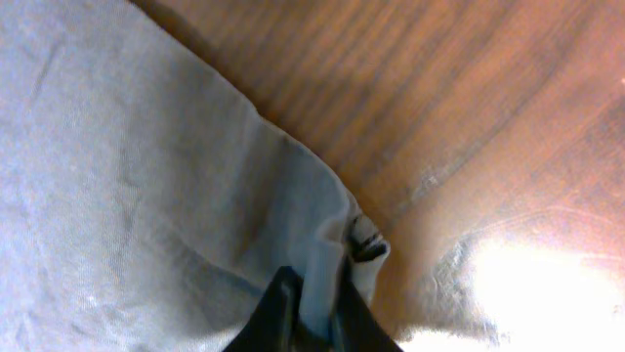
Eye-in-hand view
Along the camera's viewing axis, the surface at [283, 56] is 9.1 cm out.
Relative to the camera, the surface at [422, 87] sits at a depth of 8.5 cm.
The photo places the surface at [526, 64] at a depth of 7.9 cm.
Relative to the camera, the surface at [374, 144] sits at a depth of 8.9 cm.
